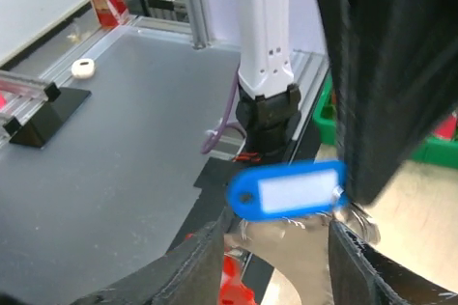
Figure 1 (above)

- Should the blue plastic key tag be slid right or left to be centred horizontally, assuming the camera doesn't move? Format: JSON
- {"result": "left"}
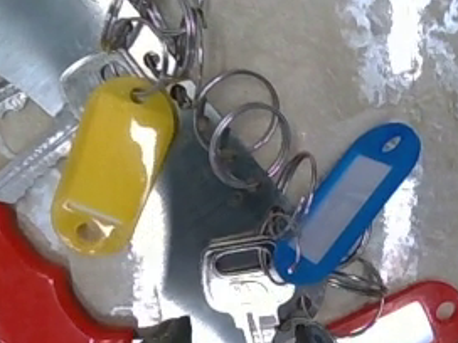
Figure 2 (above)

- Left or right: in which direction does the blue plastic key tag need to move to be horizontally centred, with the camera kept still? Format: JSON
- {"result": "left"}
